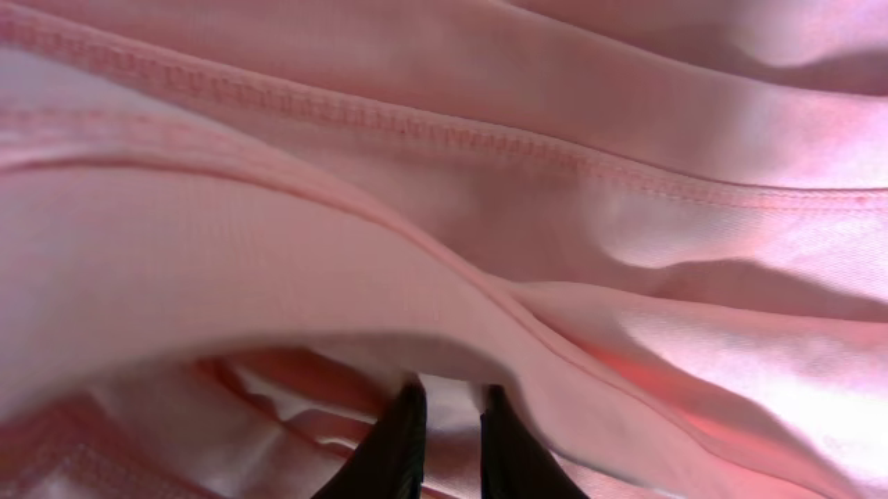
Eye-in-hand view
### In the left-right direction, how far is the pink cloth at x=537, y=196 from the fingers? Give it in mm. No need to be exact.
18 millimeters to the right

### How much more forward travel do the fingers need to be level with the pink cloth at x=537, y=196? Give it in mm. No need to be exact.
11 millimeters

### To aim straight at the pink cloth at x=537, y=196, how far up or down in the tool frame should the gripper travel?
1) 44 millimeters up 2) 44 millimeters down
1

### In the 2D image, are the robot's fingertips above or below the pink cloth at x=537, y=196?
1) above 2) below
2

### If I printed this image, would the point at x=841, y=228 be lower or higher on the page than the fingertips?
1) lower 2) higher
2

